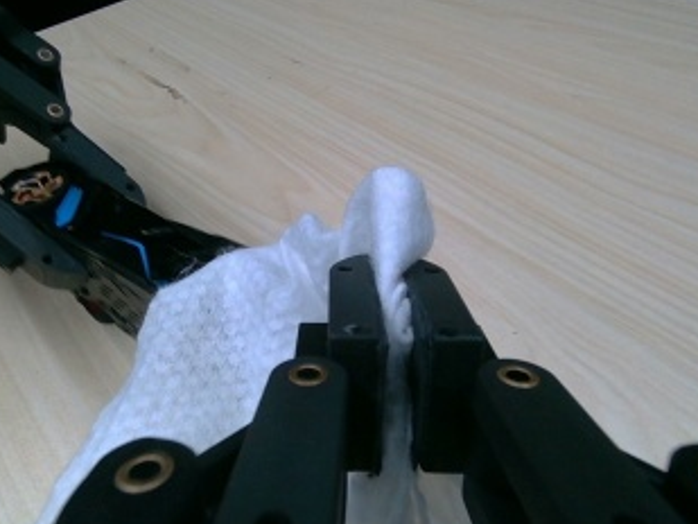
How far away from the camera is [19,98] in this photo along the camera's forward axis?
165 millimetres

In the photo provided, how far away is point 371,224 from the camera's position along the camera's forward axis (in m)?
0.118

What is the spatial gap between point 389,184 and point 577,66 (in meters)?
0.256

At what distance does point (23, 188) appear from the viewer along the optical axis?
0.158m

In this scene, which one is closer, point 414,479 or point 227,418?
point 414,479

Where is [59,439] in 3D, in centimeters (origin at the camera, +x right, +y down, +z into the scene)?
(-10.1, 6.2, 16.8)

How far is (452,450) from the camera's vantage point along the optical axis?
0.254 ft

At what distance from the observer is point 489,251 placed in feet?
0.703

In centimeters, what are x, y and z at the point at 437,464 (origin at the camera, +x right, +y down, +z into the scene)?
(1.4, 3.2, 7.8)

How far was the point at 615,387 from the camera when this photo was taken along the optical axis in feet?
0.558

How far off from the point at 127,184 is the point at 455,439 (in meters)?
0.144

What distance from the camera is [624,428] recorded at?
0.527 ft

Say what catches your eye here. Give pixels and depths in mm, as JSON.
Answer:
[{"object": "white wet wipe", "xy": [229, 328], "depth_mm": 114}]

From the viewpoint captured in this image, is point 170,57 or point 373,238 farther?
point 170,57

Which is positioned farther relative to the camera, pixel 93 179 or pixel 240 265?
pixel 93 179

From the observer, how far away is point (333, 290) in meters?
0.089

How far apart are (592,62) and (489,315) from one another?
21.8 cm
